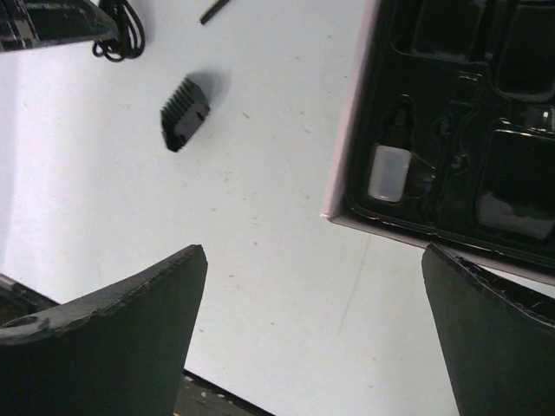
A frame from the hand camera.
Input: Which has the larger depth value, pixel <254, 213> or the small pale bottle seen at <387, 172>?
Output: Pixel <254, 213>.
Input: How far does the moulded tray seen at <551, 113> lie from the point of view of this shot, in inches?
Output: Roughly 7.0 inches.
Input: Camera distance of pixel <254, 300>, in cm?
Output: Roughly 32.1 centimeters.
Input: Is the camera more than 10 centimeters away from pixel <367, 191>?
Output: Yep.
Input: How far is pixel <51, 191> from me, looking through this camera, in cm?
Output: Roughly 41.6 centimeters.
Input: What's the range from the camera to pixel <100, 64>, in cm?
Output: Roughly 36.9 centimeters.
